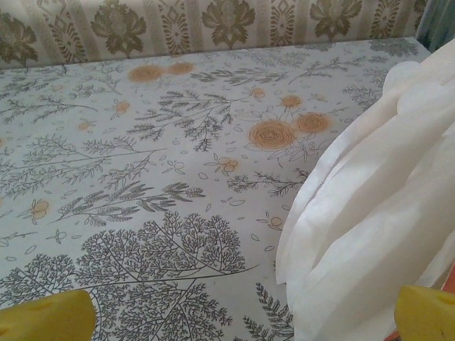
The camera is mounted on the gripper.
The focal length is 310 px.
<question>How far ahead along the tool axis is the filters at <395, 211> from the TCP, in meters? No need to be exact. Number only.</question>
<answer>0.03</answer>
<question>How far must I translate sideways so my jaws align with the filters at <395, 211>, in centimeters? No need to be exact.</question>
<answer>6 right</answer>
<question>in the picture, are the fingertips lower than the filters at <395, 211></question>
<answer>yes</answer>
